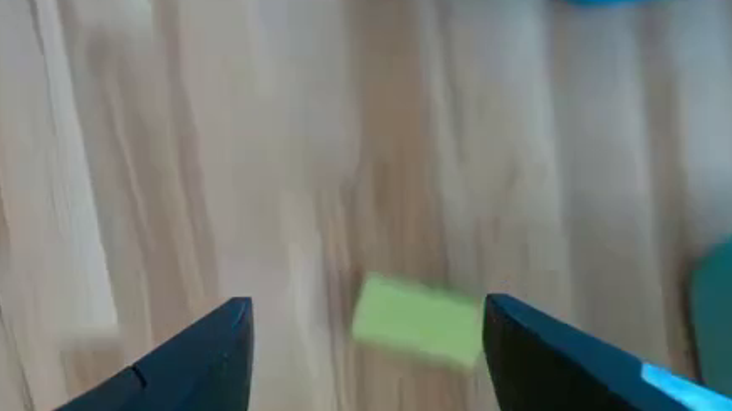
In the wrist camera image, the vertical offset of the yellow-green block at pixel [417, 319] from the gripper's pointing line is 74 millimeters down.
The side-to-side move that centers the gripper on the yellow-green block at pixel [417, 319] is 32 millimeters right.
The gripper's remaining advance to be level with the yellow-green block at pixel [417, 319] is 124 millimeters.
